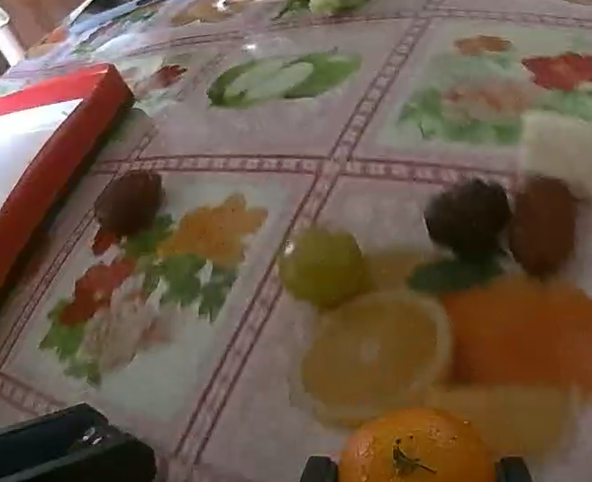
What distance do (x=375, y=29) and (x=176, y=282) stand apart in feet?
0.56

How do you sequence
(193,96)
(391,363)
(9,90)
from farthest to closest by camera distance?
(9,90)
(193,96)
(391,363)

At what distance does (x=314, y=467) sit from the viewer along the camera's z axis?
109 millimetres

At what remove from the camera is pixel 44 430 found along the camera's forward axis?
148 mm

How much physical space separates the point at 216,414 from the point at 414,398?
6.0 centimetres

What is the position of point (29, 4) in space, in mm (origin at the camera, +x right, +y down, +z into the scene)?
(-843, -739, 1460)

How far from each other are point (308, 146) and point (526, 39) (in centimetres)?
11.6

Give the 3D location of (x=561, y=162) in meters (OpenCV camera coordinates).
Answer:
(0.077, -0.026, 0.150)

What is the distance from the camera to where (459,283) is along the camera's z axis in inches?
6.26

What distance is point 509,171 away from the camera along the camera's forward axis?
181 mm

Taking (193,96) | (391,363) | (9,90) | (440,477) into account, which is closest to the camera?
(440,477)

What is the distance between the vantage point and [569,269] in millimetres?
149

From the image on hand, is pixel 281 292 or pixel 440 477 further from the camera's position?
pixel 281 292

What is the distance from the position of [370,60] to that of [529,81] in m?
0.08

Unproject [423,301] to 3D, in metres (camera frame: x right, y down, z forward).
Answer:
(0.038, 0.018, 0.160)

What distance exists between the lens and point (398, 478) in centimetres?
9.5

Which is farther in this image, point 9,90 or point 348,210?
point 9,90

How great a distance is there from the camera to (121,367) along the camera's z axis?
18.7cm

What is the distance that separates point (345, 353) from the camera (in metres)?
0.16

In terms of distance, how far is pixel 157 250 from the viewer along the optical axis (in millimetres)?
220

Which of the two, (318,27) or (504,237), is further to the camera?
(318,27)
